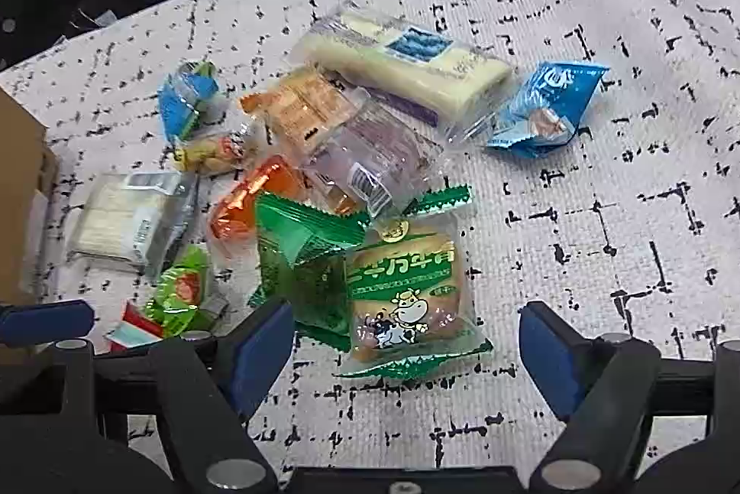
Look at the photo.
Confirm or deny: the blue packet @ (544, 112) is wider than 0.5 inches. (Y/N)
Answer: Y
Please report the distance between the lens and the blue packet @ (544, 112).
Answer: 244 millimetres
